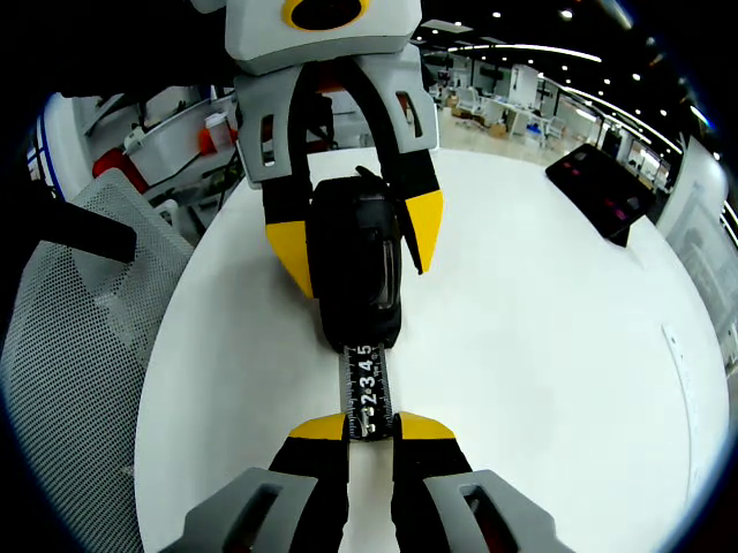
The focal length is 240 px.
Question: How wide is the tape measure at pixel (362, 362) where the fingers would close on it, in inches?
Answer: Approx. 0.9 inches

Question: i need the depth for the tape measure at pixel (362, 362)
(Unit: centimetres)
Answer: Approx. 13.4 centimetres

